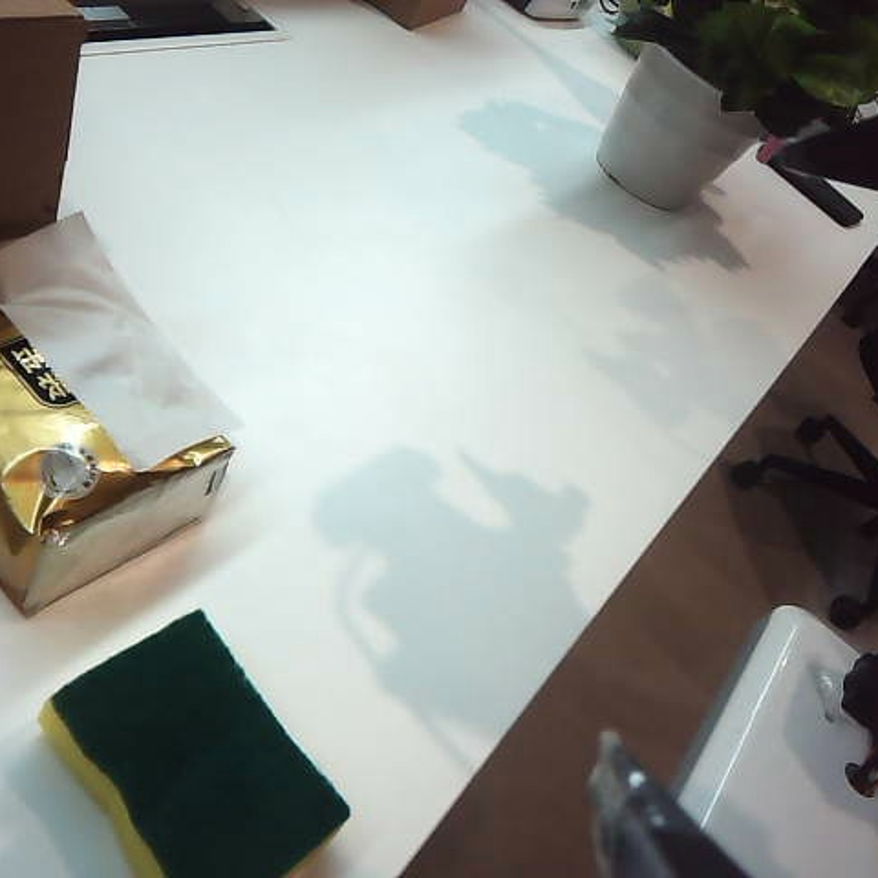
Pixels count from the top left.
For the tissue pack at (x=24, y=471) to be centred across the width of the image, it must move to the right.
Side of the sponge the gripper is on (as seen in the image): right
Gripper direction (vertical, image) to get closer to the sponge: down.
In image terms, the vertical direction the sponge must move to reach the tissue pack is up.
